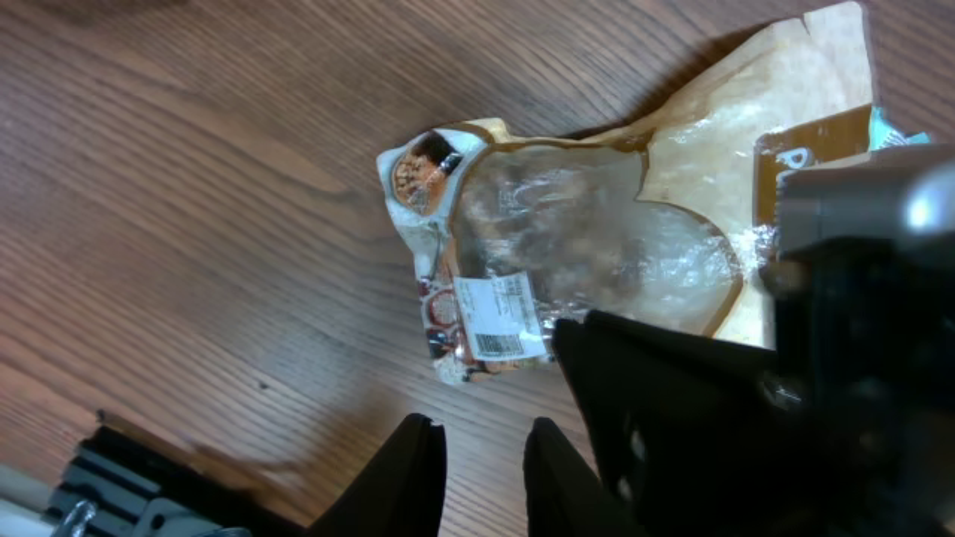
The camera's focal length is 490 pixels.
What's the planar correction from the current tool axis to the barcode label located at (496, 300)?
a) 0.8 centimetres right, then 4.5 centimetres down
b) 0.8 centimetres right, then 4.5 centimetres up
a
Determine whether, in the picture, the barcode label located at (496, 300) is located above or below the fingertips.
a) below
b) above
b
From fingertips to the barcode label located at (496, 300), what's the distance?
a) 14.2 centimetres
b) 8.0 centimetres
a
